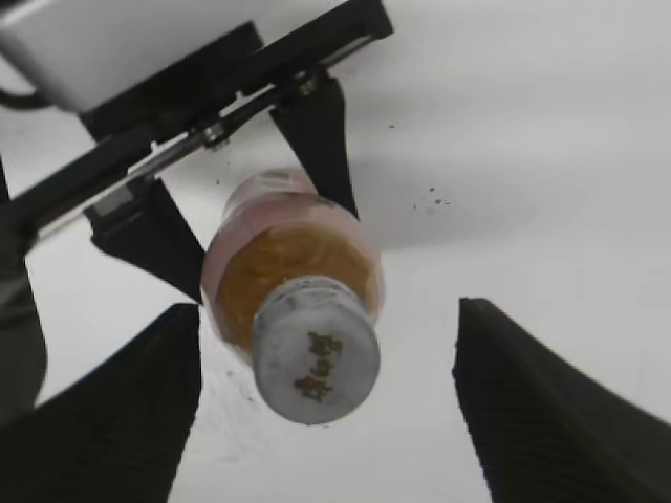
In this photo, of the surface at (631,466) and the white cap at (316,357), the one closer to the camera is the surface at (631,466).
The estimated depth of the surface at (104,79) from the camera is 108 mm.
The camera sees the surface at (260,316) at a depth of 129 mm.
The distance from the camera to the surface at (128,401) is 81 mm.
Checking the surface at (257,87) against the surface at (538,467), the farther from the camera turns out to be the surface at (257,87).
